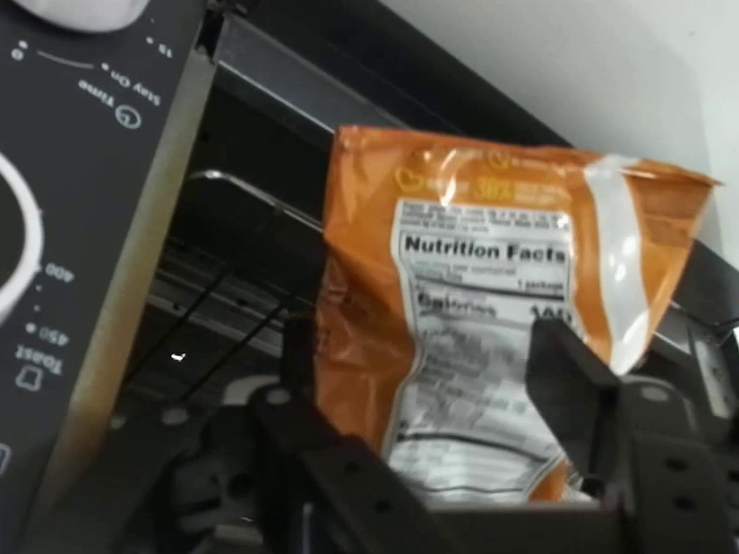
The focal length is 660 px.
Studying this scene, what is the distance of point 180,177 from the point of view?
0.536 ft

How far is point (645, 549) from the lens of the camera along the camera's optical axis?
0.08 meters

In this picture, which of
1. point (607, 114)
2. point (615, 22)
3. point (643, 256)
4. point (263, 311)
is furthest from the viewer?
point (263, 311)

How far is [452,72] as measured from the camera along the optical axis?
221 millimetres

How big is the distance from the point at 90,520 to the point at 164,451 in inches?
0.69

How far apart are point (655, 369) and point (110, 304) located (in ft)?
0.86

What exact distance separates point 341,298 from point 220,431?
0.05m

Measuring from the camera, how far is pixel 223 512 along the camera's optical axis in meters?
0.12

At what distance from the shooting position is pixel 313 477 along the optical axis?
92 millimetres

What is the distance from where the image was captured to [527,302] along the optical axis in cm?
15.9

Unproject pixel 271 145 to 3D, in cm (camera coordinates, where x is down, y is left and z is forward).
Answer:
(-4.5, 3.4, 22.3)

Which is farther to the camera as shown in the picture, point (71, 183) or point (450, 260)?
point (450, 260)

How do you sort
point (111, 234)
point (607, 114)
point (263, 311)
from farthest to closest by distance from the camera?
point (263, 311) → point (607, 114) → point (111, 234)

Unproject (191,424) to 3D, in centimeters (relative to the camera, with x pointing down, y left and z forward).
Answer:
(2.6, 3.1, 11.1)

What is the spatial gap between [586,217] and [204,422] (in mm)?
100

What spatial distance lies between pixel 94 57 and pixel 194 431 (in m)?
0.10

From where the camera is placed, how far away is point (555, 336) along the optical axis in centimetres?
15.8

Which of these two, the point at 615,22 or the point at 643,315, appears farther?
the point at 615,22

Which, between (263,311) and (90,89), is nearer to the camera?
(90,89)

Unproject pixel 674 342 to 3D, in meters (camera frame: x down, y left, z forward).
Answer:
(0.029, -0.135, 0.309)

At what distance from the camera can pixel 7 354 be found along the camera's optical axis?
0.11 m

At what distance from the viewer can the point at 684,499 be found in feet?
0.30

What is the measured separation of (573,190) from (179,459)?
0.11 m
